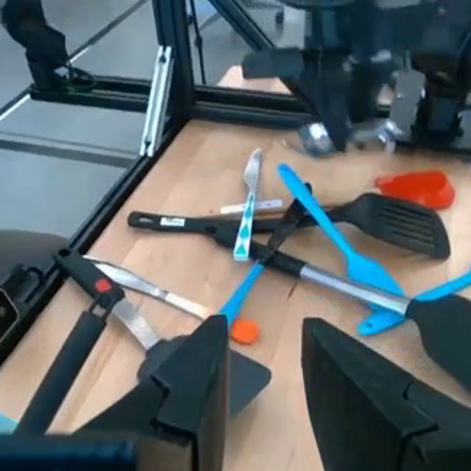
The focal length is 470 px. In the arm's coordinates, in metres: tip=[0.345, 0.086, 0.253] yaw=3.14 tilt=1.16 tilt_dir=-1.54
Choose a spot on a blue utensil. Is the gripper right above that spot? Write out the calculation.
Blue utensil: pixel (364, 270)
Going straight down, the gripper lands: below the image
Error right in the image ≈ 0.107 m
Error up in the image ≈ 0.257 m
Image right, in the arm's axes = (cos(yaw), sin(yaw)) = (cos(3.14), sin(3.14)) = (-1.000, 0.002)
Image up, in the arm's axes = (-sin(yaw), cos(yaw)) = (-0.002, -1.000)
Move = error right * image right + error up * image up = 0.107 * (-1.000, 0.002) + 0.257 * (-0.002, -1.000) = (-0.108, -0.257) m
Target = tip + move = (0.345, 0.086) + (-0.108, -0.257) = (0.237, -0.171) m
Distance to move = sqrt((-0.108)^2 + (-0.257)^2) = 0.279 m
Lined up (within 0.02 m)? 0.279 >= 0.02, so no
